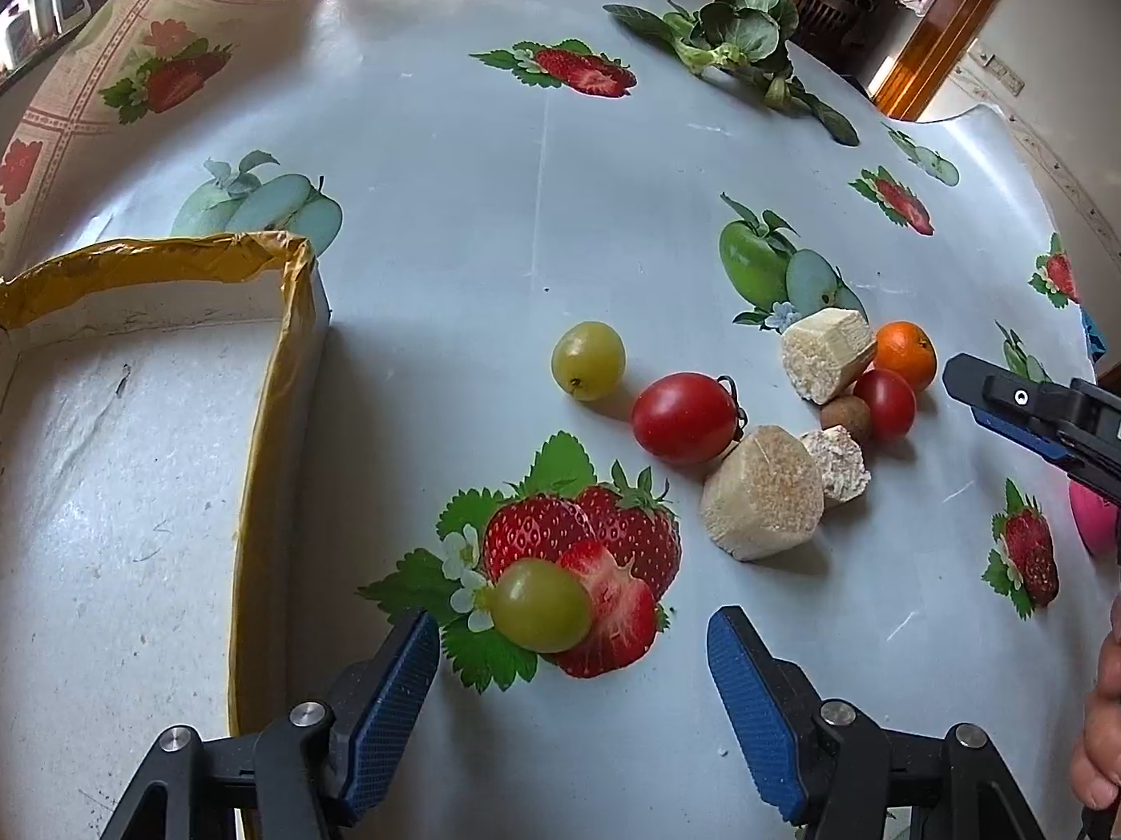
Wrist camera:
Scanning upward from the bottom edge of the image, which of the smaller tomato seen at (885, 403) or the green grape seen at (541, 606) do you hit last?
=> the smaller tomato
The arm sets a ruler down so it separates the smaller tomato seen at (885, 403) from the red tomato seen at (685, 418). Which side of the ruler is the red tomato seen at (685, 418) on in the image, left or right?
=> left
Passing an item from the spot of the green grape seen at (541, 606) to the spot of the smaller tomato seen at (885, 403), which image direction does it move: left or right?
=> right
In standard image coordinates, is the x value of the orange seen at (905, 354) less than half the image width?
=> no
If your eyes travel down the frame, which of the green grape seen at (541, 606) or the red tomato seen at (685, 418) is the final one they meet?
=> the green grape
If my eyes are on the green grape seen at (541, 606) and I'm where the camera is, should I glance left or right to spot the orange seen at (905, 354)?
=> right
